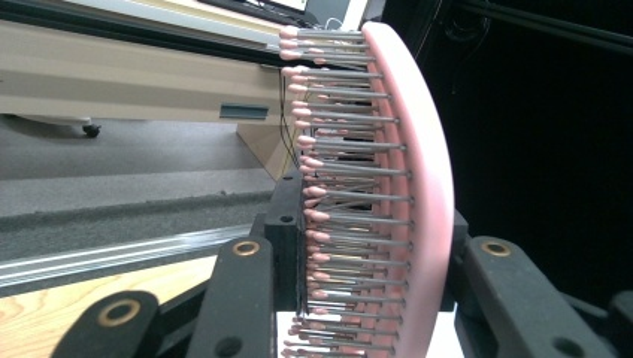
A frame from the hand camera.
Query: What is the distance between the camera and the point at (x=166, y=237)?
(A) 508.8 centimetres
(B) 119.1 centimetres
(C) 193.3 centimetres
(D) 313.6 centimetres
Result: (B) 119.1 centimetres
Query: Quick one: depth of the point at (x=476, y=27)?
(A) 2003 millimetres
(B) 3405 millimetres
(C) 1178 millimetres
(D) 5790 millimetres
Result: (C) 1178 millimetres
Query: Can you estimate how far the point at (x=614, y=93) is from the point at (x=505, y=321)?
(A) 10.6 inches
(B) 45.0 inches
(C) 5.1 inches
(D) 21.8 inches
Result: (B) 45.0 inches
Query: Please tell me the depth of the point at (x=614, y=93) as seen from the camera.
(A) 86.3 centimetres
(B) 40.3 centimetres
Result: (A) 86.3 centimetres
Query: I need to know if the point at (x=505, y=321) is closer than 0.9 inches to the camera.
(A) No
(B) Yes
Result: (A) No
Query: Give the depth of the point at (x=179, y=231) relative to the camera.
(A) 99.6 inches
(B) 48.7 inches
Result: (B) 48.7 inches
